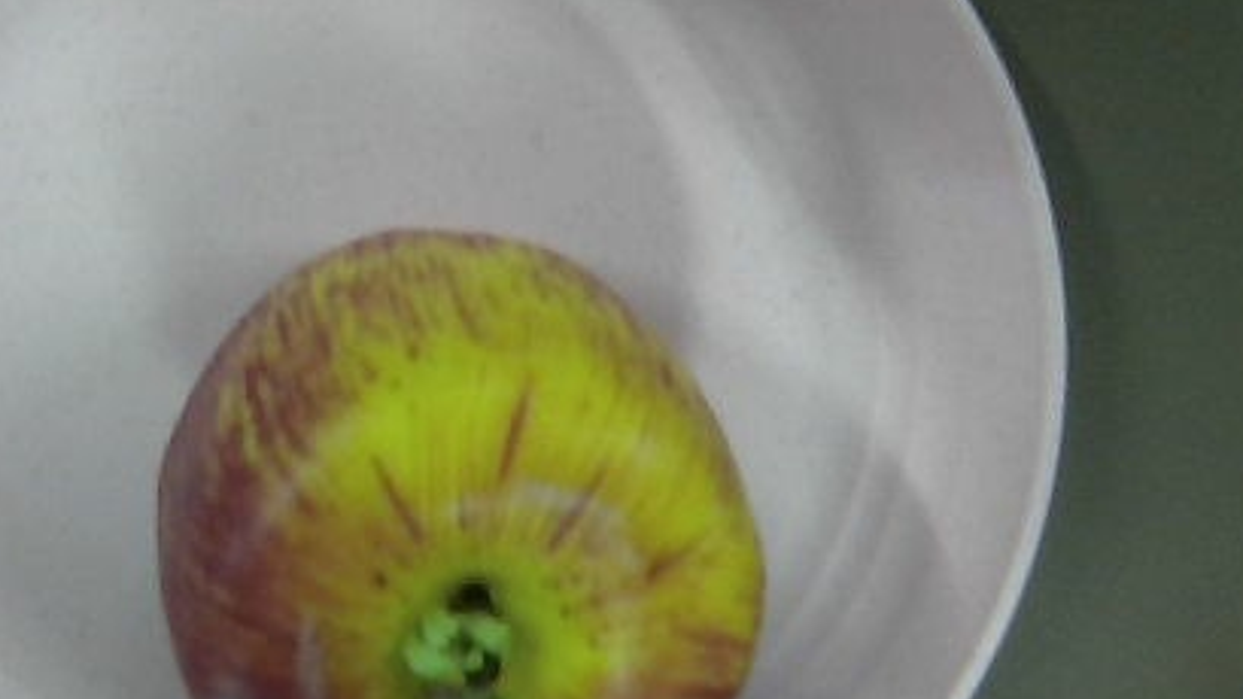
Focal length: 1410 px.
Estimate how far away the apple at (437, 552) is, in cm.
16.7
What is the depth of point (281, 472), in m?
0.16
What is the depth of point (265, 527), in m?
0.16
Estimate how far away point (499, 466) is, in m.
0.15
